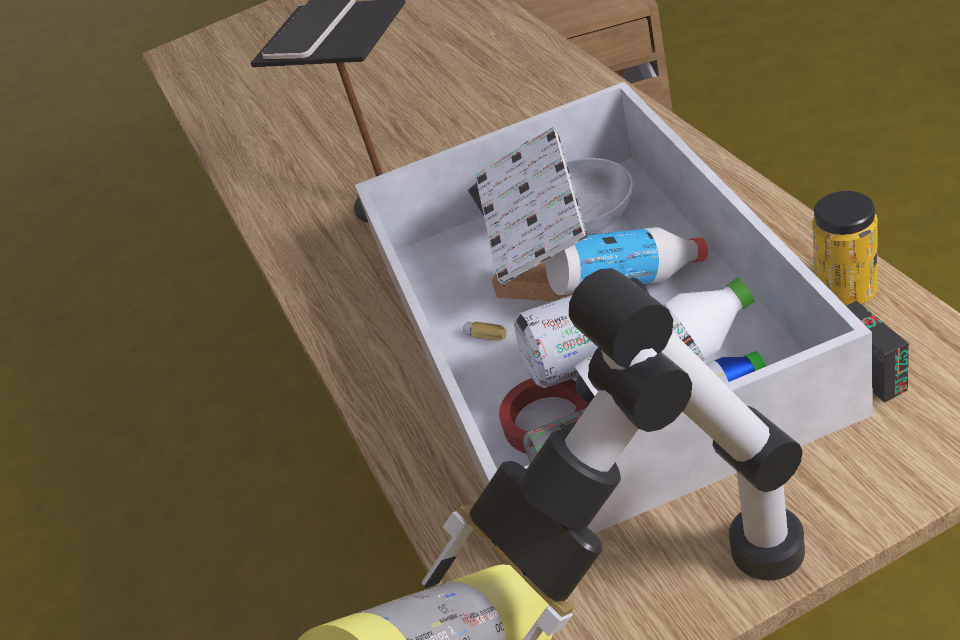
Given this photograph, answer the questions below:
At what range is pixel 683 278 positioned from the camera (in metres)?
1.39

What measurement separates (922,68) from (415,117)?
1.55 m

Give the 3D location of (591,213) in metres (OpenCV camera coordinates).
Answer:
(0.153, -0.146, 1.524)

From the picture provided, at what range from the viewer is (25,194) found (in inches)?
133.17

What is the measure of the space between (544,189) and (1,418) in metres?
1.76

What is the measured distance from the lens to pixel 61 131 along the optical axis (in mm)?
3651

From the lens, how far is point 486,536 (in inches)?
34.31

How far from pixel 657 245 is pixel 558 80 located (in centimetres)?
58.0

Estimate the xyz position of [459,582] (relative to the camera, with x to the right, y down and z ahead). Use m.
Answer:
(-0.016, 0.210, 0.892)

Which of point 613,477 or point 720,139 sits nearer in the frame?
point 613,477

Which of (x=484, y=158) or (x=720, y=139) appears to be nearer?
(x=484, y=158)

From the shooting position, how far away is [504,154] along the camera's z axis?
153.7 cm

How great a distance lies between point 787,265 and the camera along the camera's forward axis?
47.07 inches

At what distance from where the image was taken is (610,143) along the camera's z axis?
1.58 metres

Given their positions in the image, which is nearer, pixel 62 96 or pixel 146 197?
pixel 146 197

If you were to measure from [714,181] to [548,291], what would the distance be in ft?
0.80

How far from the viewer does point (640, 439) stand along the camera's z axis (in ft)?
3.51
